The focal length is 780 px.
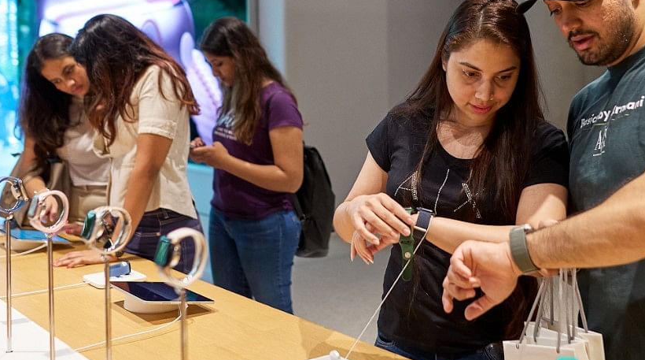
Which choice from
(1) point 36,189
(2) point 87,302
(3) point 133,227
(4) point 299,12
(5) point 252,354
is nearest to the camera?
(5) point 252,354

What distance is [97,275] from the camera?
2.21m

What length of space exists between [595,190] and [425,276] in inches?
17.2

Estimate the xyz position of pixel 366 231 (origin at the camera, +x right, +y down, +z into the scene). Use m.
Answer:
(0.08, 0.10, 1.49)

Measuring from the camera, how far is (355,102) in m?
5.79

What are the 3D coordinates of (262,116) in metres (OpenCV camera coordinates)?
(-0.23, -0.25, 3.03)

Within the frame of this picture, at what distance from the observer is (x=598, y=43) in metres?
1.43

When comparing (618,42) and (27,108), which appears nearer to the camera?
(618,42)

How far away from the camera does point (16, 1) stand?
630 cm

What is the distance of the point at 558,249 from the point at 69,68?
1972 mm

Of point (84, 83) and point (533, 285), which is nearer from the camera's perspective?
point (533, 285)

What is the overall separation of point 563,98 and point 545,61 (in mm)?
259

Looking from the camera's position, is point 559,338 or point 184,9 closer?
point 559,338

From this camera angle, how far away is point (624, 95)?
4.59 feet

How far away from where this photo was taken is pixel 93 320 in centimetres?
184

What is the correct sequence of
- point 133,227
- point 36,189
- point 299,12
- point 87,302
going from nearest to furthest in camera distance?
point 87,302 < point 133,227 < point 36,189 < point 299,12

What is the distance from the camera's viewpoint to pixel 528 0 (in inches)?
57.1

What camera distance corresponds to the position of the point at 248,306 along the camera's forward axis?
76.3 inches

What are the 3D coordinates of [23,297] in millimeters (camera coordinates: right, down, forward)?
(-780, 305, 2049)

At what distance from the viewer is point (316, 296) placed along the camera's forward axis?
4875 millimetres

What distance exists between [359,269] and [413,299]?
3.83 meters

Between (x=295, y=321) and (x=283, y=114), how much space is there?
1326 millimetres

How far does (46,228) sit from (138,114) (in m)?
0.91
